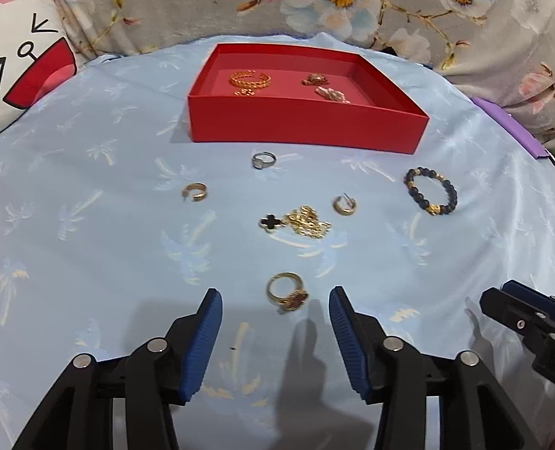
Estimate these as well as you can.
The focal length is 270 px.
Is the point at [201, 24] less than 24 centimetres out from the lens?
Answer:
Nope
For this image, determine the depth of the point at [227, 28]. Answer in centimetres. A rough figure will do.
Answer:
Approx. 46 centimetres
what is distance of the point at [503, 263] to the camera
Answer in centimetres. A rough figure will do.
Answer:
Approx. 18 centimetres
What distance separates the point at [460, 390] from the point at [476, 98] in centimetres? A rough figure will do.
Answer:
Approx. 78 centimetres
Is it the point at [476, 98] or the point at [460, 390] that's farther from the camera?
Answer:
The point at [476, 98]
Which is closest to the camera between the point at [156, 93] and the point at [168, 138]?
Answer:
The point at [168, 138]
